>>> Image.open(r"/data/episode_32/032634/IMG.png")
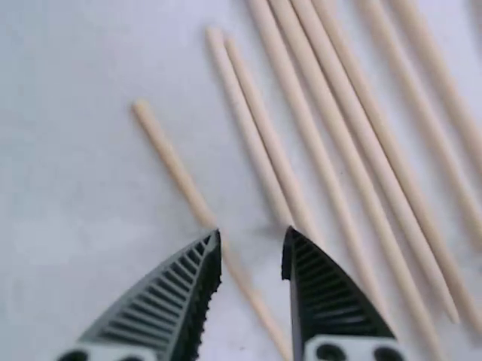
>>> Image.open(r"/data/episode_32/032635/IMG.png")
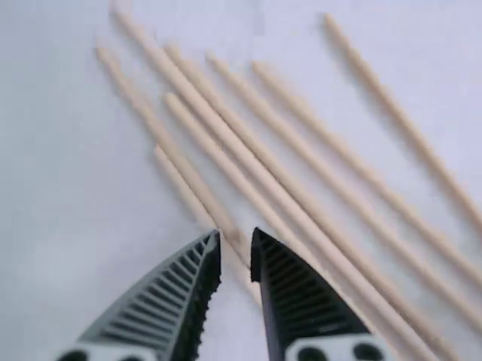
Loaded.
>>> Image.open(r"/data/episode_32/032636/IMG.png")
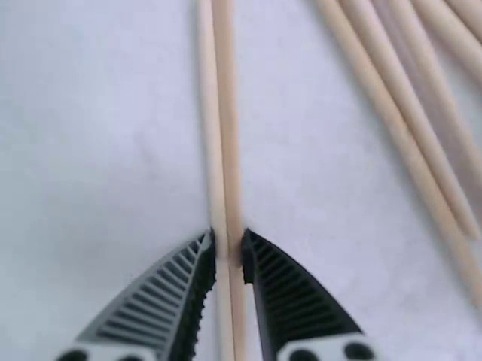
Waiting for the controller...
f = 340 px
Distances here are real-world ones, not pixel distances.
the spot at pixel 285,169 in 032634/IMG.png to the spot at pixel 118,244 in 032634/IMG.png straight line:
8 centimetres.
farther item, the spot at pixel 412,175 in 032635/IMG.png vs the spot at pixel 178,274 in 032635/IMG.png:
The spot at pixel 412,175 in 032635/IMG.png.
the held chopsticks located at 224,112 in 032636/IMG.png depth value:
13 centimetres.
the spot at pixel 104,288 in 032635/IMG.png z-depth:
16 centimetres.
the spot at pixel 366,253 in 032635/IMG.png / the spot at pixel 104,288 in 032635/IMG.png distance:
12 centimetres.
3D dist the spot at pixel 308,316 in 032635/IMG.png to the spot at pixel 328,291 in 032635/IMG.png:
1 centimetre.
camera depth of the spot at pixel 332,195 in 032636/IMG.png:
14 centimetres.
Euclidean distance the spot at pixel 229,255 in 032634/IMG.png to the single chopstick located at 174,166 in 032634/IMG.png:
5 centimetres.
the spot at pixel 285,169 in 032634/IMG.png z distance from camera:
14 centimetres.
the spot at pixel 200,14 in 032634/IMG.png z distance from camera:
13 centimetres.
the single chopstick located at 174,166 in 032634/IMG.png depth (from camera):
14 centimetres.
